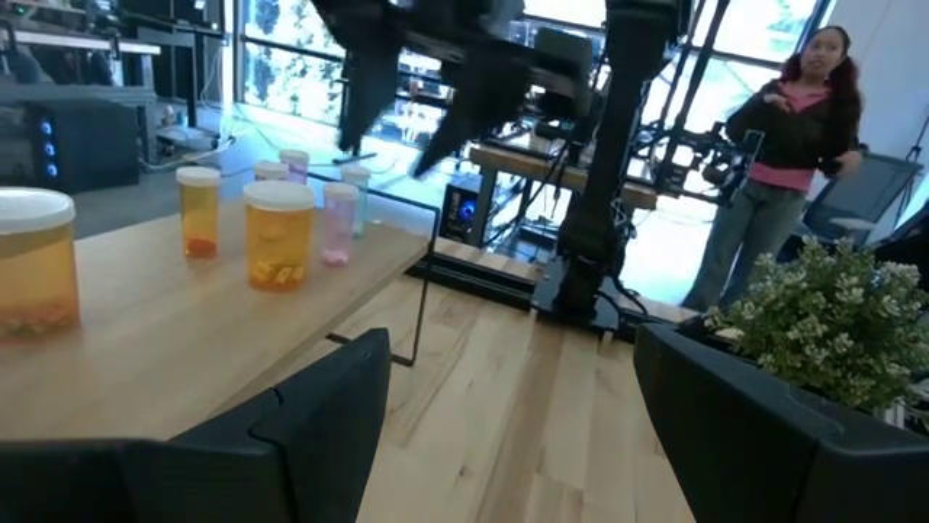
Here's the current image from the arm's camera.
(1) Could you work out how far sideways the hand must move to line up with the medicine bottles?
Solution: 132 mm left
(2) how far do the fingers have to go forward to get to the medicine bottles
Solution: 193 mm
